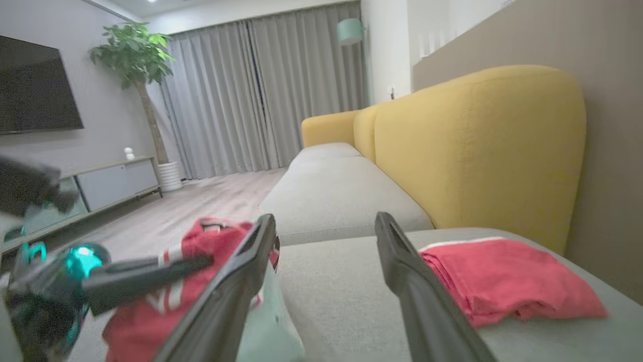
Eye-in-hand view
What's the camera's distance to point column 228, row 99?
~3.61 m
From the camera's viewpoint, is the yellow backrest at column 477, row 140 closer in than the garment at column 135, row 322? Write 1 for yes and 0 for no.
0
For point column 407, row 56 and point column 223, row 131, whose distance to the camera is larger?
point column 223, row 131
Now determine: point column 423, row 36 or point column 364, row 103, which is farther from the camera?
point column 364, row 103
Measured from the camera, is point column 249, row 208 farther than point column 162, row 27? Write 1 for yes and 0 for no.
0
